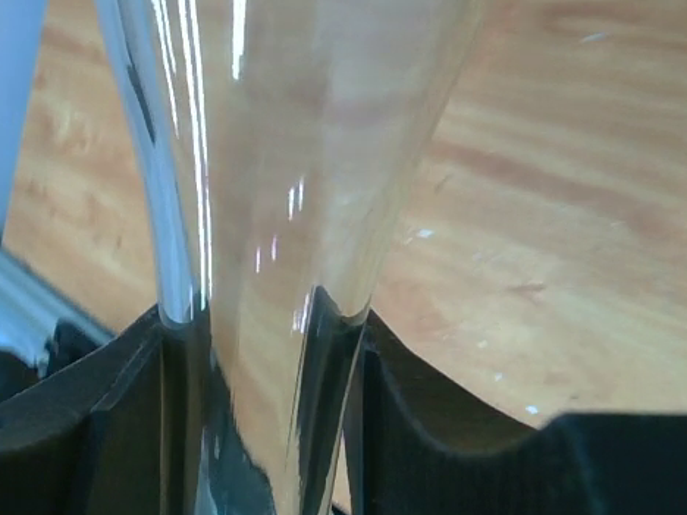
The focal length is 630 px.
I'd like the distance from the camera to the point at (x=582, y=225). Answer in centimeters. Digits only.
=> 37.1
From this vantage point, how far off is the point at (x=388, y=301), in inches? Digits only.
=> 17.4
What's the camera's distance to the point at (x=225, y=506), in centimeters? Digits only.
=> 9.0
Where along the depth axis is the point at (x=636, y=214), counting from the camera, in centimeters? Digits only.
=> 35.6
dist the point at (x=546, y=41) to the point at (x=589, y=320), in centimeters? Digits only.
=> 16.4
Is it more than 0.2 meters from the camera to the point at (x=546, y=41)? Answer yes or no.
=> yes
